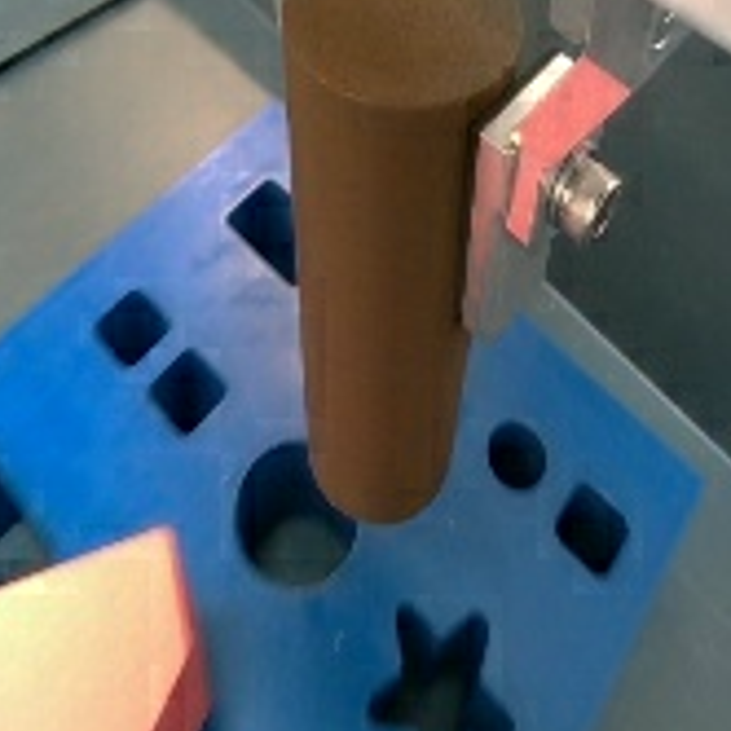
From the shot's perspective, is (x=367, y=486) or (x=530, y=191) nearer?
(x=530, y=191)

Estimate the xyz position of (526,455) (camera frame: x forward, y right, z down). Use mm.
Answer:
(269, 63, 27)

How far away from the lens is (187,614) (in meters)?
0.176

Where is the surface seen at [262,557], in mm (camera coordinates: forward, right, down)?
(279, -41, 58)

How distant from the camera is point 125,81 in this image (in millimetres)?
404

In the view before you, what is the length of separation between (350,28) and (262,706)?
0.527 feet

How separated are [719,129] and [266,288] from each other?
194 millimetres

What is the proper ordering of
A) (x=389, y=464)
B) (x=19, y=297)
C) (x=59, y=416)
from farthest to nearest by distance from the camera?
(x=19, y=297) → (x=59, y=416) → (x=389, y=464)

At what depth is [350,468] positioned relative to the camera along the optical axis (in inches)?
6.62

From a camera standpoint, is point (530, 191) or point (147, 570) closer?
point (530, 191)

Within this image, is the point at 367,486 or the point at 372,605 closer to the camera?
the point at 367,486

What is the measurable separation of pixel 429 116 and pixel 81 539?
0.596ft

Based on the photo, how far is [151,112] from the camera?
1.292 feet

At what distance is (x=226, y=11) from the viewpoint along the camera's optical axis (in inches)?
17.21

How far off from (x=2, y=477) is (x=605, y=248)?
0.882 feet

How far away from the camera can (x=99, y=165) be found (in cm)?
37.4

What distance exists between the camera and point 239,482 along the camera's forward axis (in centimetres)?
24.5

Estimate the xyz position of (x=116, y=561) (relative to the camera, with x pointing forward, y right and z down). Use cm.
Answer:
(17.8, -6.4, 3.8)

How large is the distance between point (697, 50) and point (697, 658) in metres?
0.187

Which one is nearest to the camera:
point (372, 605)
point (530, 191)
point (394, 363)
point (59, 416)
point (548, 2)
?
point (530, 191)

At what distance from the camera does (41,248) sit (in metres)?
0.348

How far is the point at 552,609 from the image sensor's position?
9.12 inches

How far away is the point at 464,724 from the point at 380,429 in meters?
0.131
